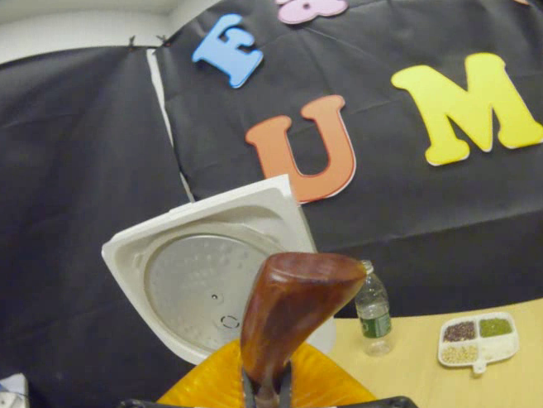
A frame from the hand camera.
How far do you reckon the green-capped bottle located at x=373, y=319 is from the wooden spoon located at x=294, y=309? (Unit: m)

0.445 metres

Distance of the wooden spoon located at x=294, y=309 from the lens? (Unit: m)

0.071 metres

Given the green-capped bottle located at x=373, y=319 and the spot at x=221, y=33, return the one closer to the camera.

The green-capped bottle located at x=373, y=319

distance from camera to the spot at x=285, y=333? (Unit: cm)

7.5 centimetres

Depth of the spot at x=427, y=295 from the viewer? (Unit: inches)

23.9 inches

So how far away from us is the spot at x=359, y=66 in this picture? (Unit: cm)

64.5 centimetres

